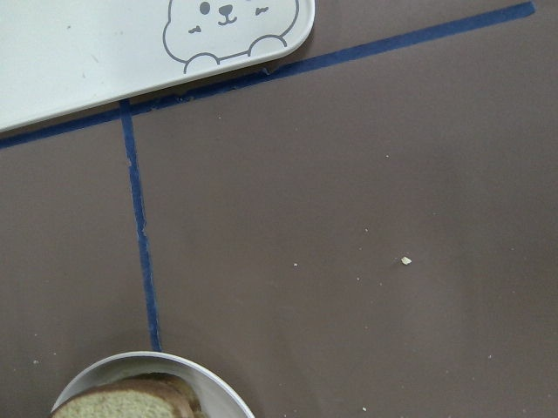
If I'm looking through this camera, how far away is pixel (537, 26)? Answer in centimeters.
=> 28.1 cm
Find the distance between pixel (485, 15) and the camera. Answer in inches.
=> 11.4 in
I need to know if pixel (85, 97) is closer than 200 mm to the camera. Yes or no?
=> No
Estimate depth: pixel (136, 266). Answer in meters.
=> 0.344 m
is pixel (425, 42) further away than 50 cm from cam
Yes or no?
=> No
